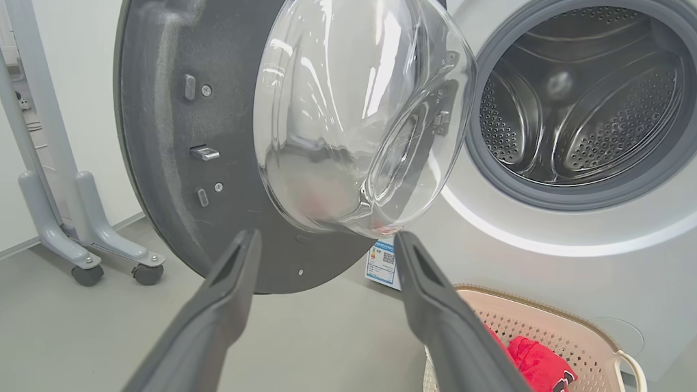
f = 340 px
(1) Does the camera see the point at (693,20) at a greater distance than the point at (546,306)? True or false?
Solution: false
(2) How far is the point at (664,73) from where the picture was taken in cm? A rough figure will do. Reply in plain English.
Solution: Roughly 47 cm from the viewpoint.
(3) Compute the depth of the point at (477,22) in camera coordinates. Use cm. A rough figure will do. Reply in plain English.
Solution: It's 54 cm away.
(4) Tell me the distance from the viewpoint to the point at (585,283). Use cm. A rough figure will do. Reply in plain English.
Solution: That's 58 cm.
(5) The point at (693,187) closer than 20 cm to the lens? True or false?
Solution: false
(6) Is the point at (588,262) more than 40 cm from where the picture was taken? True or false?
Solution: true
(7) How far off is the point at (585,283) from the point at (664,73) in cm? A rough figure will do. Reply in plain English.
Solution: Best guess: 34 cm.
